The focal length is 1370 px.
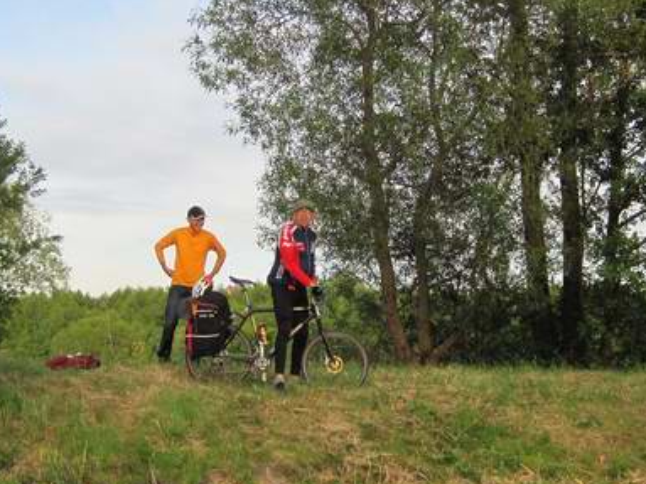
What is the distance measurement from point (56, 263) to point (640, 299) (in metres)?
32.2

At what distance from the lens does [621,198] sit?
28742mm

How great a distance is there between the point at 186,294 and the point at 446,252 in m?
10.9

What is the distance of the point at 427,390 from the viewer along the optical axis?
2005cm

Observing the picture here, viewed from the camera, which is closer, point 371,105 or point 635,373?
point 635,373

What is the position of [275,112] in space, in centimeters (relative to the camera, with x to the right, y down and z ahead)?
(-98, -268, 2842)

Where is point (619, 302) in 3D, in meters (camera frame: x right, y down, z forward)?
(6.45, 1.32, 29.91)

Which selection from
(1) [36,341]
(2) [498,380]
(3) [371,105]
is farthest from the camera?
(1) [36,341]

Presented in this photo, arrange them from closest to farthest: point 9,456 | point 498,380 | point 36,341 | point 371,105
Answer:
point 9,456
point 498,380
point 371,105
point 36,341

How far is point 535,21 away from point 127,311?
23.6 meters

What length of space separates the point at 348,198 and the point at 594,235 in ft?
17.6

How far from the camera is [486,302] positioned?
30189mm

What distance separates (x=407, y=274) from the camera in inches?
1187

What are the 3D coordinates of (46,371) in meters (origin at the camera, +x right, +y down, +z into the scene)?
(-4.16, 1.95, 20.57)

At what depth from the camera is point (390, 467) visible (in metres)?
17.5

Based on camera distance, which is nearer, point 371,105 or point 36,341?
point 371,105

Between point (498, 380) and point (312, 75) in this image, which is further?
point (312, 75)

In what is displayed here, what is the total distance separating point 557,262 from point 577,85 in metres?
3.92

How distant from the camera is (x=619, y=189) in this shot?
93.0 feet

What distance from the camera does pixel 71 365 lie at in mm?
21468

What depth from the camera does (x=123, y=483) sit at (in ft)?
55.7

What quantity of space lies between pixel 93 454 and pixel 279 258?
359 centimetres

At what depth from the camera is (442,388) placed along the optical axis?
20245 millimetres
